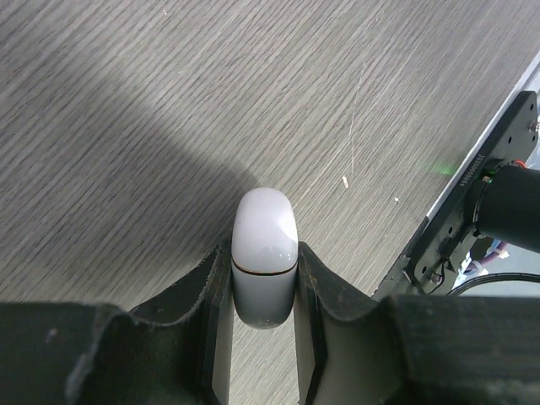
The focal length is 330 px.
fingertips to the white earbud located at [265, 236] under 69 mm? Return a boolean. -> True
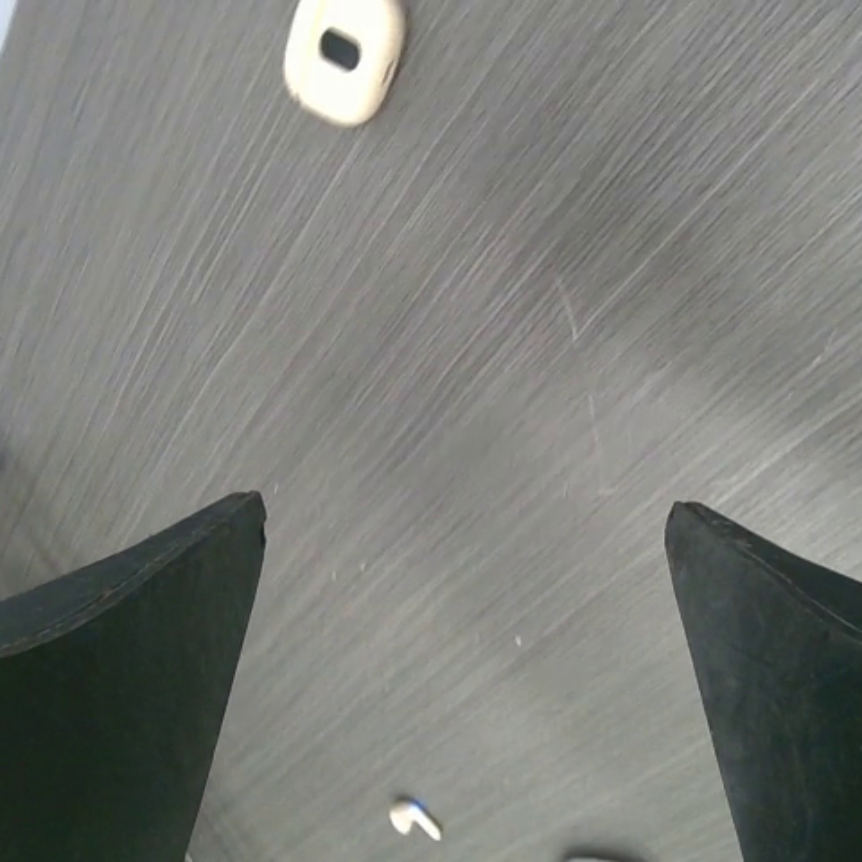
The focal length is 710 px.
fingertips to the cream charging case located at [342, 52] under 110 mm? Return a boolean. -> False
